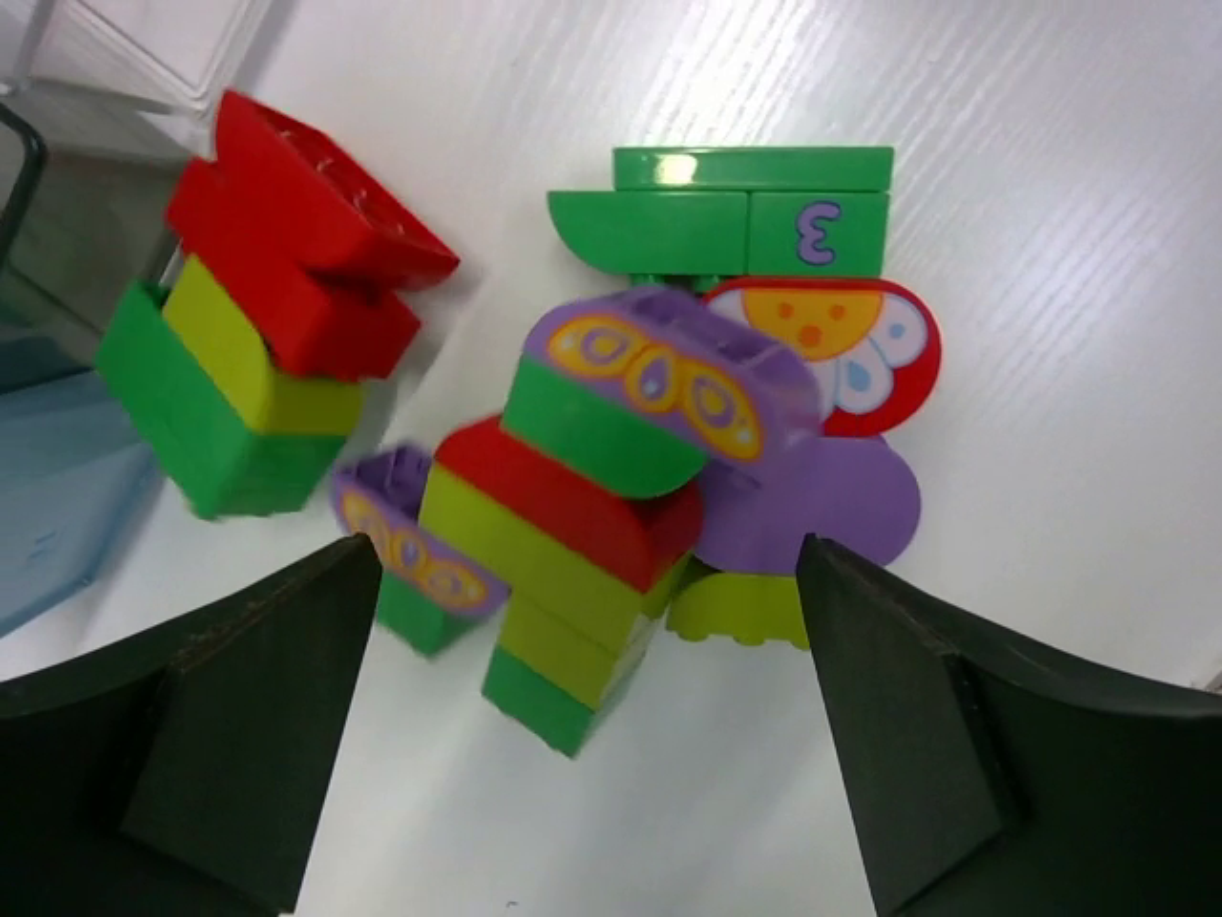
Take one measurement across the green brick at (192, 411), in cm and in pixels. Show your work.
Physical size ~ 6.8 cm
Endpoints: (103, 338), (304, 504)
Size in pixels = sqrt((304 - 103)**2 + (504 - 338)**2) = 261 px
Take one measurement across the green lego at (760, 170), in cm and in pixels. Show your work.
Physical size ~ 6.4 cm
Endpoints: (613, 170), (892, 170)
Size in pixels = 892 - 613 = 279 px
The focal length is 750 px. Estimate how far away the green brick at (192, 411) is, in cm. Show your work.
Depth = focal length * physical size / size in pixels = 750 * 6.8 / 261 = 19.5 cm
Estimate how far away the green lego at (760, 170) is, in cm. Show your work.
Depth = focal length * physical size / size in pixels = 750 * 6.4 / 279 = 17.2 cm
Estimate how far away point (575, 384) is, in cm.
15.4
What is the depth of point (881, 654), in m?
0.104
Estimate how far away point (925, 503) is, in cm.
21.7
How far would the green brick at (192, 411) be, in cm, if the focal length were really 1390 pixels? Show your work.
Depth = focal length * physical size / size in pixels = 1390 * 6.8 / 261 = 36.2 cm
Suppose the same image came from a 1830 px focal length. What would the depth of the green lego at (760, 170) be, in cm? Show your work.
Depth = focal length * physical size / size in pixels = 1830 * 6.4 / 279 = 42.0 cm
